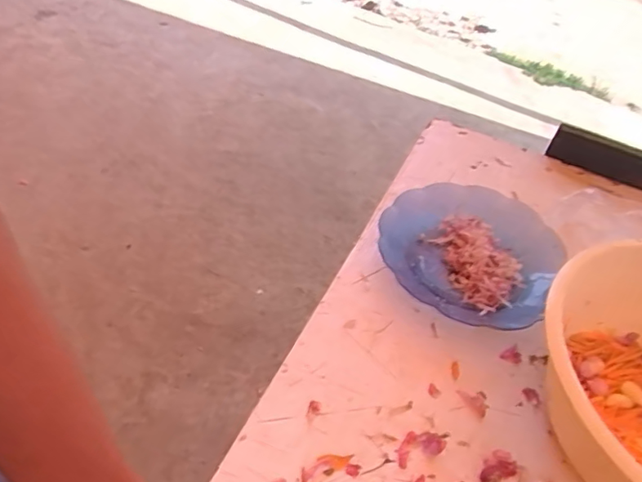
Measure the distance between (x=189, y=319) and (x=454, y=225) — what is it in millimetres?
951

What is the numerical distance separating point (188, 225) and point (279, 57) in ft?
3.312

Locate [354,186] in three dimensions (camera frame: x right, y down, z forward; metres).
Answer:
(0.115, -0.184, 1.799)

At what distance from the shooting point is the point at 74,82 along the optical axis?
2.052 metres

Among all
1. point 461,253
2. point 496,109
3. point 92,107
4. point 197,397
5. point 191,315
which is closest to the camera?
point 461,253

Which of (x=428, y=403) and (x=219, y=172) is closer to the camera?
(x=428, y=403)

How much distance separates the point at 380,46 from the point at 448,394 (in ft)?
7.942

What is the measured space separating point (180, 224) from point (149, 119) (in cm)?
54.4

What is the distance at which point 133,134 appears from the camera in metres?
1.876

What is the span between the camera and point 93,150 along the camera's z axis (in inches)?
72.97

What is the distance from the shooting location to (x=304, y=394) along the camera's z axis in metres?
0.422

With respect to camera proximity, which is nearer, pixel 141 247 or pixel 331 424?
pixel 331 424

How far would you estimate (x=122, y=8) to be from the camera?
7.910ft

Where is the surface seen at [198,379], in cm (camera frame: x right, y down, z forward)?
(-28.6, 32.2, 123.7)

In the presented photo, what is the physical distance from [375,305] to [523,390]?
0.145 m

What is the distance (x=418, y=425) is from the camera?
1.365ft

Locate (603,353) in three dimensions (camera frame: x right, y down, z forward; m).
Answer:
(0.248, 0.099, 0.466)

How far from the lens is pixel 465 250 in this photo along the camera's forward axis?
0.533m

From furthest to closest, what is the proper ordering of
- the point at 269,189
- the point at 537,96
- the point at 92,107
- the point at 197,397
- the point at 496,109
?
the point at 537,96
the point at 496,109
the point at 92,107
the point at 269,189
the point at 197,397

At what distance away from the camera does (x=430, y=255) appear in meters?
0.539

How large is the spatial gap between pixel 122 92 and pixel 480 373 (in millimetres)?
1912

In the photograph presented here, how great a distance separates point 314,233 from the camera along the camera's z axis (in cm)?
162.6

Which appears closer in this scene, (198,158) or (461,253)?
(461,253)
